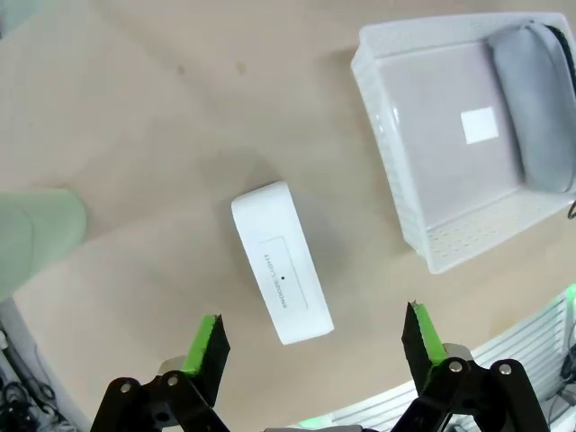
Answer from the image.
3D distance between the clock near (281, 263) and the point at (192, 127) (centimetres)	16
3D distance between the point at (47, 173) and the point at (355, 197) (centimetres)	34
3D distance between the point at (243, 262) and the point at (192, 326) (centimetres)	9
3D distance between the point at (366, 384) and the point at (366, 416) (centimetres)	25
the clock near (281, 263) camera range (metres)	0.25
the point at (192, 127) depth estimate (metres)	0.29
